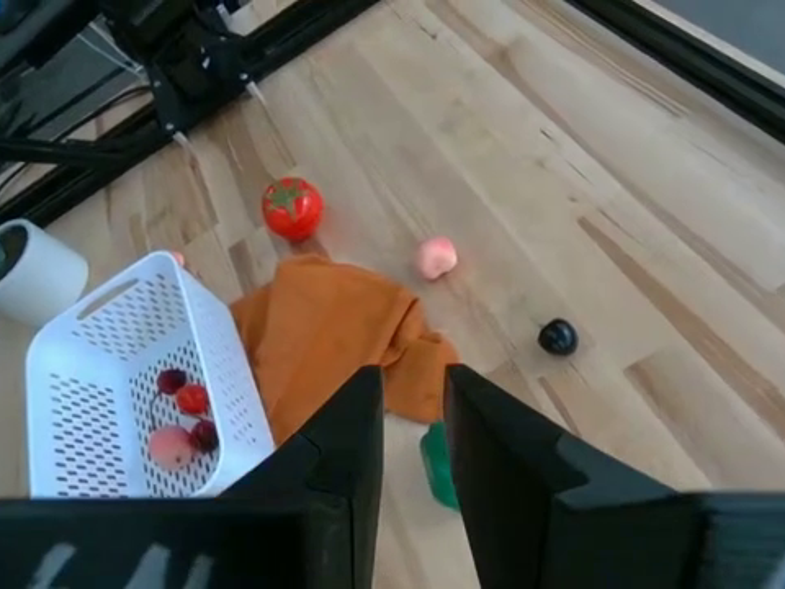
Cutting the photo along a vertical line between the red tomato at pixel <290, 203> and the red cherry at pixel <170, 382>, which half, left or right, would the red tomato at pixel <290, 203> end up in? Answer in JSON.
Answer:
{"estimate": "right"}
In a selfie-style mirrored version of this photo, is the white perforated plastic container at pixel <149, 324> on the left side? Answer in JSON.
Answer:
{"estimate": "no"}
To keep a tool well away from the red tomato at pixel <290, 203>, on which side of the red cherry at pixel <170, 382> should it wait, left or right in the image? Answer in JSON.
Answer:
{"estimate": "left"}
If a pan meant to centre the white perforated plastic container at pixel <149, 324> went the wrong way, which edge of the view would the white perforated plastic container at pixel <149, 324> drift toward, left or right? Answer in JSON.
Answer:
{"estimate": "left"}
